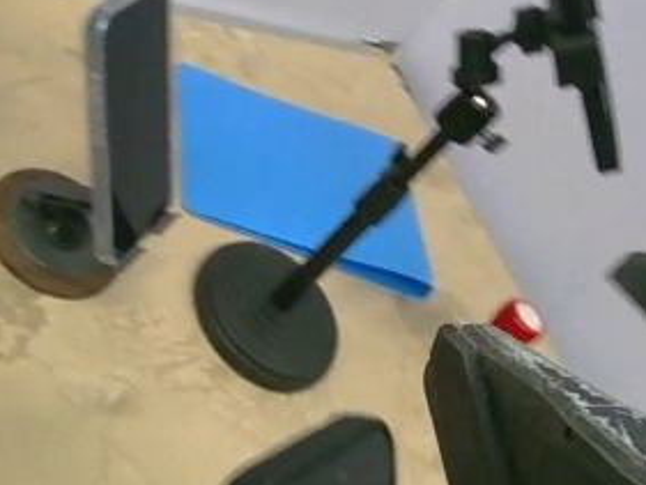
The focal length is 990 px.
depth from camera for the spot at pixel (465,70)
54.3 centimeters

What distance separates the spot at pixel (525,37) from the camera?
52.1 centimeters

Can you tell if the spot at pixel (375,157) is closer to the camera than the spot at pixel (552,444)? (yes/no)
No

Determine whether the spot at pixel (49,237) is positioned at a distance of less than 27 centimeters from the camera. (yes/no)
No

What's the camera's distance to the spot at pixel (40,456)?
50.8 centimeters

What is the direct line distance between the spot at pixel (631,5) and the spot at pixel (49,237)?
58.7 centimeters

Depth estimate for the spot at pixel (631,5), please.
90.9 centimeters

